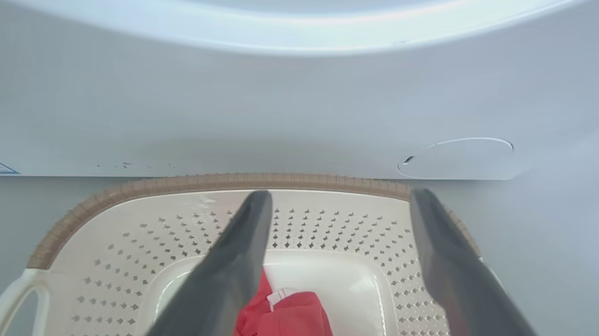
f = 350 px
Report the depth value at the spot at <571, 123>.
11.2 inches
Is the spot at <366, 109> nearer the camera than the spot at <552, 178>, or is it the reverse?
the spot at <366, 109>
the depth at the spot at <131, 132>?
12.0 inches
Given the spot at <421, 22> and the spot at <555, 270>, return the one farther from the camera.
the spot at <555, 270>
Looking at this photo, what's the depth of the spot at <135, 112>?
10.9 inches
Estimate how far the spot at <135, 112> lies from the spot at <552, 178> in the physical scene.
20.5 inches
